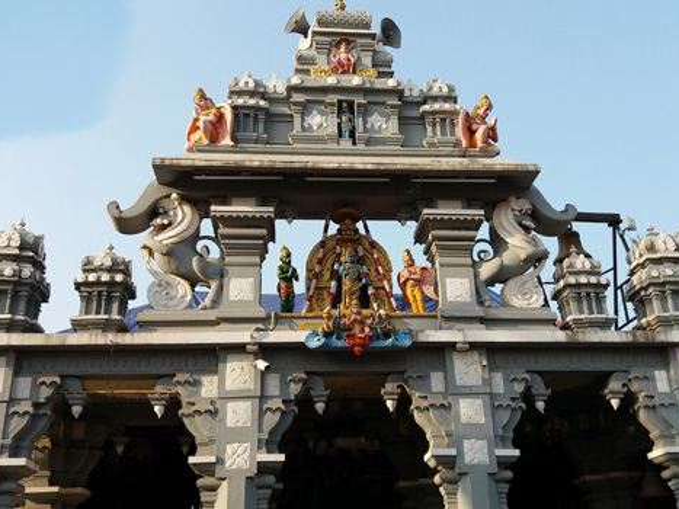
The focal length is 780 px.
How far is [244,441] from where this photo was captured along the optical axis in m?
14.3

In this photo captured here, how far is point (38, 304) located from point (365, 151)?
24.4 feet

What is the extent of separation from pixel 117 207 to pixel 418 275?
21.2 ft

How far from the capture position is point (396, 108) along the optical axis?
17.8 m

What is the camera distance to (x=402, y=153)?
677 inches

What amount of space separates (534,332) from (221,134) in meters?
7.77

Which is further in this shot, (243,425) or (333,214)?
(333,214)

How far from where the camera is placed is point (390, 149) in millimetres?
17202

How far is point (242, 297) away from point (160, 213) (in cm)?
274

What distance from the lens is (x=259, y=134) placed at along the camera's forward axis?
17.3 meters

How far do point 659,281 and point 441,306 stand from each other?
468cm

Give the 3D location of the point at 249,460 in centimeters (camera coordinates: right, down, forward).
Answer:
(-163, 372, 1420)

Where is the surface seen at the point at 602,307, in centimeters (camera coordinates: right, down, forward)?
(545, 110, 1614)

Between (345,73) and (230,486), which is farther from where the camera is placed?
(345,73)

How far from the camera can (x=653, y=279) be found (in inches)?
640

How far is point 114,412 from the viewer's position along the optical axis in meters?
17.9

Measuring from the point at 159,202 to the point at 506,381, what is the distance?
26.5 ft

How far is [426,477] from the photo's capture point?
18467 millimetres

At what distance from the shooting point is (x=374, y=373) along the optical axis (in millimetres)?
15240

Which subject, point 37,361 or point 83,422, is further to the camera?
point 83,422

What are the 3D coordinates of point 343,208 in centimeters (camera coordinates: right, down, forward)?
(10, -101, 1728)
